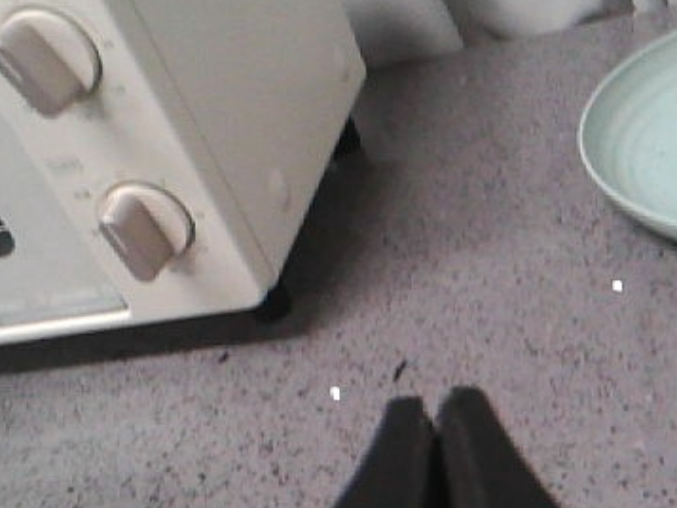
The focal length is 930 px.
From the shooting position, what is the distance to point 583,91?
1.633 ft

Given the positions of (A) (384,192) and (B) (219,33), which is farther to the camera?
(A) (384,192)

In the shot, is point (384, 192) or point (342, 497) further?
point (384, 192)

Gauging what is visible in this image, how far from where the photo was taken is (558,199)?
426 mm

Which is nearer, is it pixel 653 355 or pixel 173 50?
pixel 653 355

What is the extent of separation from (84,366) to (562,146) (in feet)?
0.837

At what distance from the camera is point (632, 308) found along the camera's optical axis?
0.351m

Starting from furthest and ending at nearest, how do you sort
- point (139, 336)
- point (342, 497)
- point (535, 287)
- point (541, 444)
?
1. point (139, 336)
2. point (535, 287)
3. point (541, 444)
4. point (342, 497)

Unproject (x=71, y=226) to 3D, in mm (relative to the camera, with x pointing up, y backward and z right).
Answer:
(12, -400, -109)

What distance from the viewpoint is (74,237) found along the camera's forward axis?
0.405 metres

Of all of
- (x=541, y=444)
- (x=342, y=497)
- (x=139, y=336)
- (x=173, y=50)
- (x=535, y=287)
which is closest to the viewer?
(x=342, y=497)

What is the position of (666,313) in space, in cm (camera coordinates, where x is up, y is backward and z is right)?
(-2.3, -34.2, 12.4)

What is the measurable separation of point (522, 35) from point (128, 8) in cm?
34.8

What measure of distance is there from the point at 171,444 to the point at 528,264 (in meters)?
0.165

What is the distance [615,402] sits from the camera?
318 millimetres

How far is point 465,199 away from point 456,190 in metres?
0.012

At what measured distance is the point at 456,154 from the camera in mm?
494

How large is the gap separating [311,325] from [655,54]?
220mm

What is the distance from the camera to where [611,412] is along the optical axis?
1.034 ft

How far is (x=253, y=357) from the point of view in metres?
0.417

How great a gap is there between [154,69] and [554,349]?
18.1 cm

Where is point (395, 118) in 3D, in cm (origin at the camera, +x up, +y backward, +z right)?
(8.1, -55.4, 3.4)

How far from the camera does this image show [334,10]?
1.633 feet
